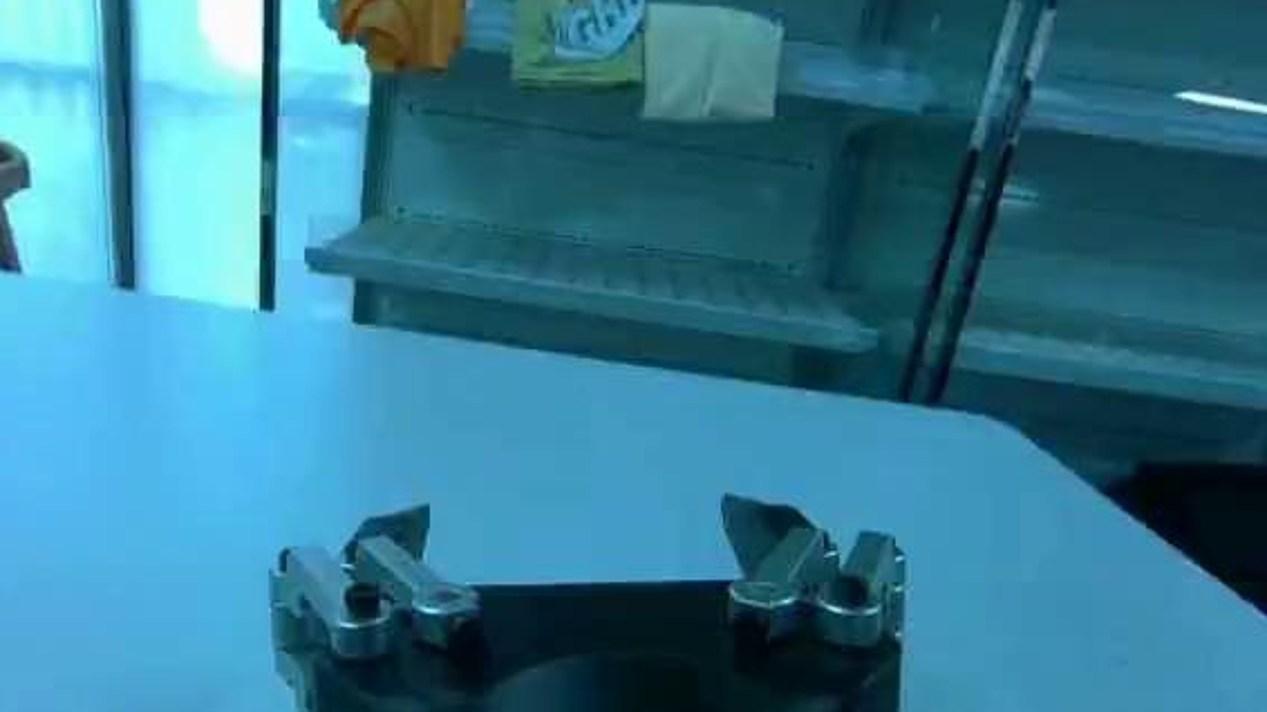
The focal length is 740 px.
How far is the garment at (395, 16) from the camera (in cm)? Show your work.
Actual size ≈ 18.0 cm
Endpoints: (341, 16), (464, 16)
Apparent size = 464 - 341 = 123 px
Distance = focal length · actual size / apparent size = 740 · 18.0 / 123 = 108.3 cm
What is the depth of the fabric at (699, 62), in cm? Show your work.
Actual size ≈ 18.9 cm
Endpoints: (644, 61), (776, 65)
Apparent size = √((776 - 644)² + (65 - 61)²) = 132 px
Distance = focal length · actual size / apparent size = 740 · 18.9 / 132 = 106.0 cm
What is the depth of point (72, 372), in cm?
46.1
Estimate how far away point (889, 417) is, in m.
0.59
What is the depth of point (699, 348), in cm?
152.0
